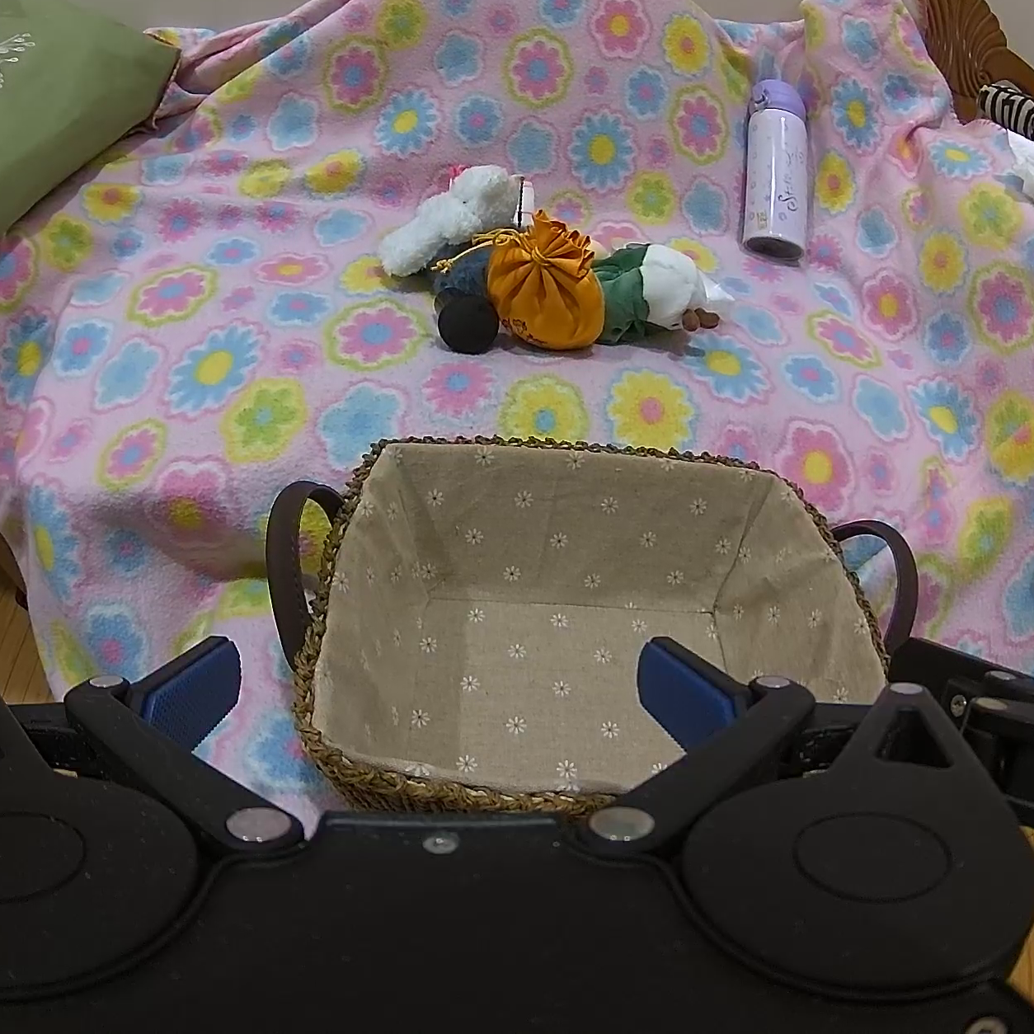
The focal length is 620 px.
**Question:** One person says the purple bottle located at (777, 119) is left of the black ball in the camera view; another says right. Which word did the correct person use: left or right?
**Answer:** Right

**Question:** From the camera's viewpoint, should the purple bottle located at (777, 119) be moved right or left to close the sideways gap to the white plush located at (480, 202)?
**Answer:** Left

